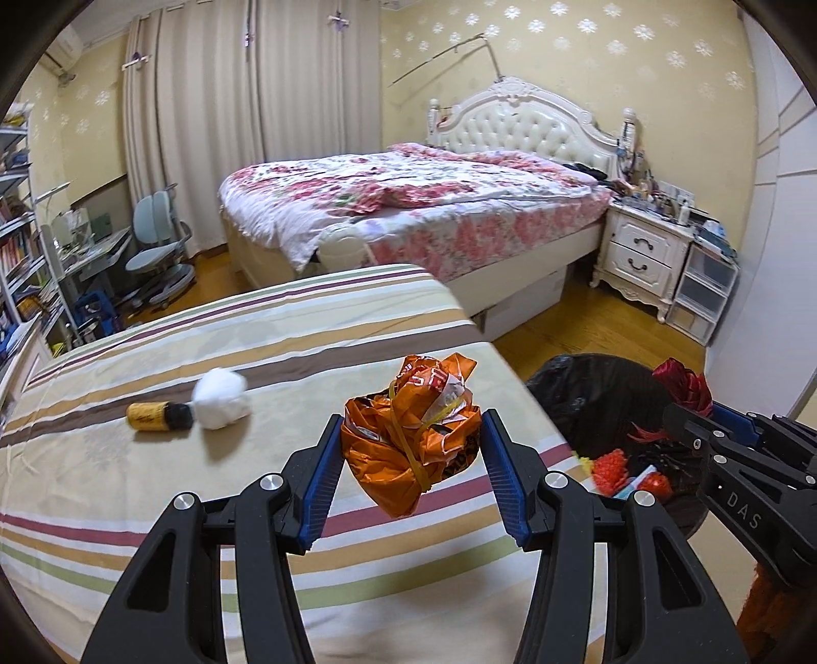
If you removed whichever of the small yellow bottle at pixel (153,417) or the crumpled orange wrapper at pixel (414,434) is further left in the image, which would remain?
The crumpled orange wrapper.
From the camera's view, the space between the crumpled orange wrapper at pixel (414,434) and the desk chair at pixel (159,245) lies on which side of the desk chair at pixel (159,245), left or right?
Right.
